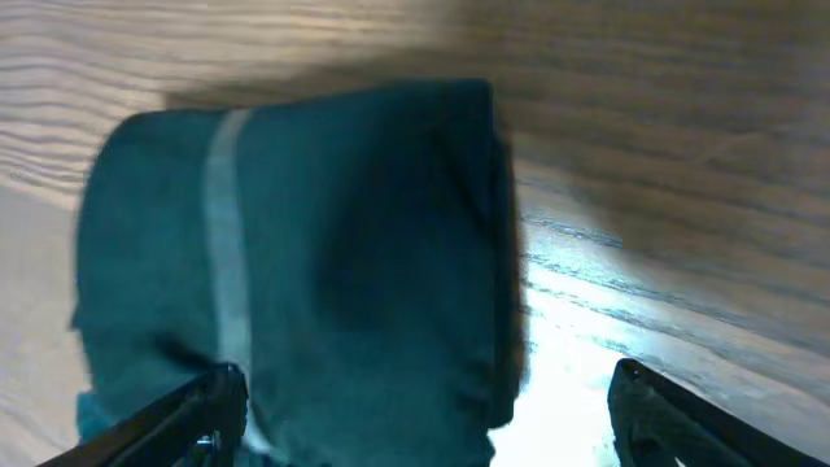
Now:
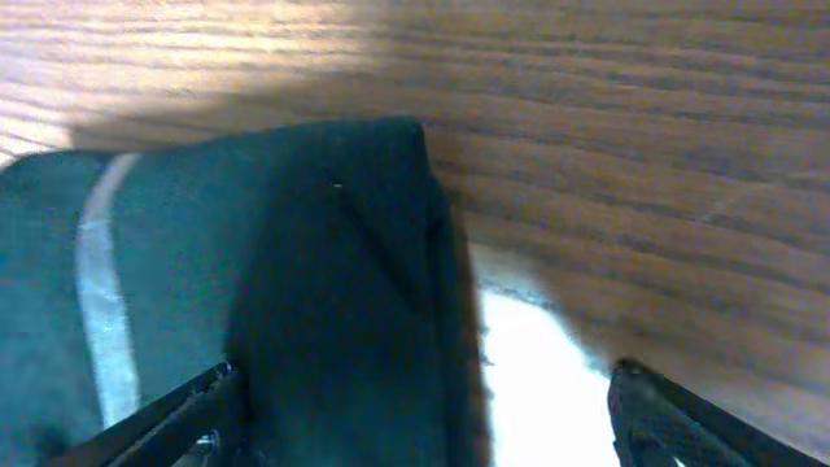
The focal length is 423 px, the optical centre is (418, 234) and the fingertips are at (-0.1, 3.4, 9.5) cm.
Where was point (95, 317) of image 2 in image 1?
[215, 234]
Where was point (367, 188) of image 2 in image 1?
[445, 132]
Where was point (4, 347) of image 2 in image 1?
[130, 264]
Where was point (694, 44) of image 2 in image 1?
[698, 32]
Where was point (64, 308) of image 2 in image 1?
[188, 228]
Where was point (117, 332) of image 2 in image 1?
[234, 246]
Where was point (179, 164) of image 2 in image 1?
[292, 114]
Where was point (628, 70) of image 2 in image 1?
[647, 51]
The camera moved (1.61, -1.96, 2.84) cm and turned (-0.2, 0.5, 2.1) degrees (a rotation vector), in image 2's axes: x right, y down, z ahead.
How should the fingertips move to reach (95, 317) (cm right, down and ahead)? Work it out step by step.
In image 1: (215, 234)
Lens distortion: small
Corrected for the turn = (215, 234) rotated by (0.2, -0.5, -2.1) degrees = (211, 240)
Shift in x = 211 - 95 = 116 px
Pixels from centre = 211 - 418 = -207 px
Depth = (focal length * move right - pixels from centre * move ahead) / shift = (423 * 1.61 - (-207) * 2.84) / 116 = (681.03 - (-587.88)) / 116 = 1268.91 / 116 = 10.9 cm
Right of the camera: about -8.5 cm
Down from the camera: about 2.2 cm
From the fingertips = (right, down, depth) - fingertips = (-8.5, 2.2, 10.9) - (-0.1, 3.4, 9.5) = (-8.4, -1.2, 1.4) cm
If I closed now, would that point be between the fingertips? no
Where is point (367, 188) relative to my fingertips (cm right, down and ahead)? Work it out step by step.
In image 1: (445, 132)
Lens distortion: small
Corrected for the turn = (445, 132) rotated by (0.2, -0.5, -2.1) degrees = (438, 130)
Shift in x = 438 - 367 = 71 px
Pixels from centre = 438 - 418 = 20 px
Depth = (focal length * move right - pixels from centre * move ahead) / shift = (423 * 1.61 - 20 * 2.84) / 71 = (681.03 - 56.8) / 71 = 624.23 / 71 = 8.8 cm
Right of the camera = (x - centre x) * depth / focal length = (367 - 418) * 8.8 / 423 = -1.1 cm
Down from the camera = (y - centre y) * depth / focal length = (188 - 234) * 8.8 / 423 = -1.0 cm
From the fingertips = (right, down, depth) - fingertips = (-1.1, -1.0, 8.8) - (-0.1, 3.4, 9.5) = (-1.0, -4.4, -0.7) cm
If I closed now, would that point be between the fingertips? no
